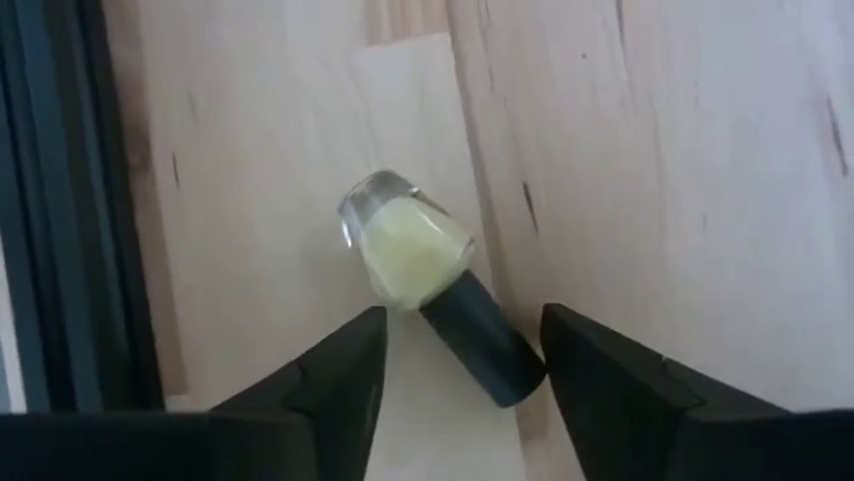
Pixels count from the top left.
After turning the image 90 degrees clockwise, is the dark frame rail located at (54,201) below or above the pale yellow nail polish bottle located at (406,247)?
above
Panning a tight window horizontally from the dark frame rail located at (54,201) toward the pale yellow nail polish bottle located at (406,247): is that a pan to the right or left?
right
